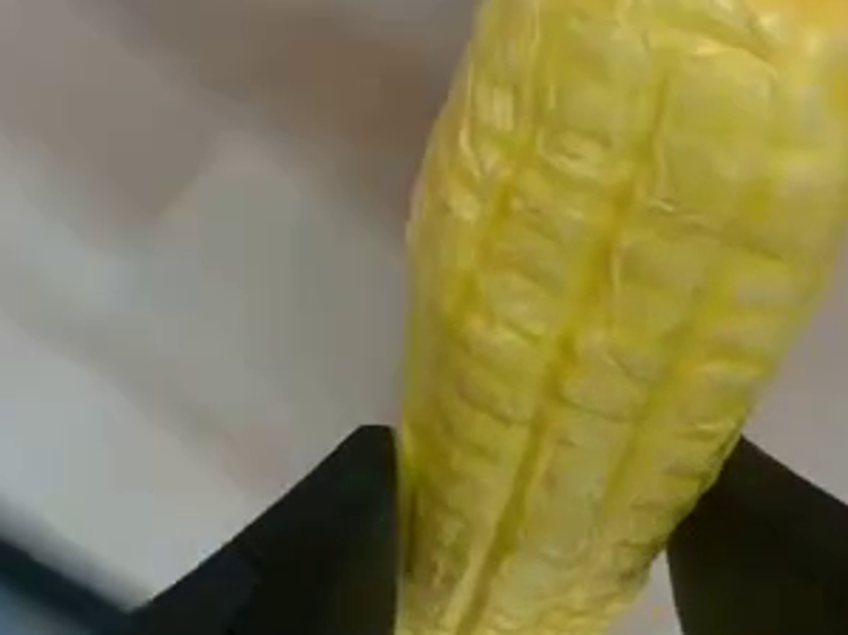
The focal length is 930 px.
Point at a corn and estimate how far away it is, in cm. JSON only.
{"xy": [670, 120], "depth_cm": 6.9}
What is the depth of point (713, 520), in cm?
8.8
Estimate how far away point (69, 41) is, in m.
0.13
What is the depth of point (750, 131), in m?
0.07
